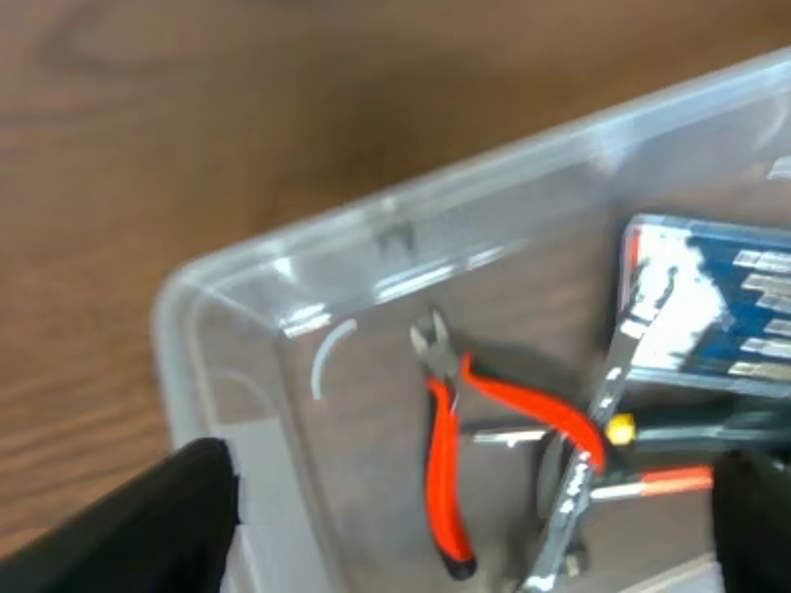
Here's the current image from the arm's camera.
> does the gripper need to shift left to line up with the pliers at 453,368
Answer in JSON.
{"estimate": true}
> Along the tool's pointing axis, how far past the tip is the pliers at 453,368 (meters)? Answer in JSON.
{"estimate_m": 0.173}
